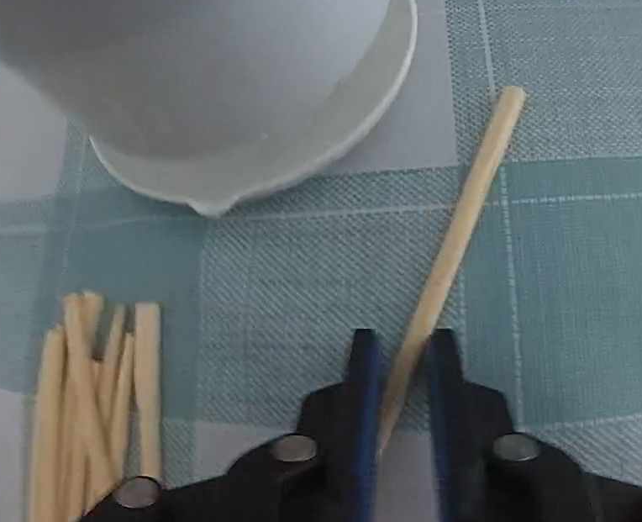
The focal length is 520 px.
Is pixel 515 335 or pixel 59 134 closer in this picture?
pixel 515 335

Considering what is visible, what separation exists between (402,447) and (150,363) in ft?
0.212

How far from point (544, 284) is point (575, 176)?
29mm

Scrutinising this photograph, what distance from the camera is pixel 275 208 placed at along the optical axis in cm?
13.1

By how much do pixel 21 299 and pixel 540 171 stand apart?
0.155 metres

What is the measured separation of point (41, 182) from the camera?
15.6cm

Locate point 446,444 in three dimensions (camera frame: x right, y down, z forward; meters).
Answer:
(0.020, 0.032, 0.083)

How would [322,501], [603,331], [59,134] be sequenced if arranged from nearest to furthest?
[322,501] → [603,331] → [59,134]

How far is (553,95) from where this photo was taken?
0.399ft

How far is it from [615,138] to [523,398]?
7.0 cm

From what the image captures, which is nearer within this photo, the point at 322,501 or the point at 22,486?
the point at 322,501

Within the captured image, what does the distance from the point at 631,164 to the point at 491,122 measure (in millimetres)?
38

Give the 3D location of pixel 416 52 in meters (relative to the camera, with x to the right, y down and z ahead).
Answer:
(0.026, -0.058, 0.135)

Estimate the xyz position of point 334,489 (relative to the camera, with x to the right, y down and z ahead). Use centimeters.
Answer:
(0.1, 3.7, 7.7)

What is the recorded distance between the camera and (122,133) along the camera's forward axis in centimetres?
10.6

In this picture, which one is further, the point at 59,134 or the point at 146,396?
the point at 59,134

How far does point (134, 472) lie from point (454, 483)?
84 millimetres

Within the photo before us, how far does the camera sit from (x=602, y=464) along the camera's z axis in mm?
94

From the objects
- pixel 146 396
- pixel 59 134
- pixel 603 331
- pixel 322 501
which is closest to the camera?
pixel 322 501

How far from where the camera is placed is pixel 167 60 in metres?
0.082

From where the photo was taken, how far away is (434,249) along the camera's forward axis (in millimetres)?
118

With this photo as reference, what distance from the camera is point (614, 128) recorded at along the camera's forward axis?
0.114 m

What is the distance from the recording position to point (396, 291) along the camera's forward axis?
11.8cm
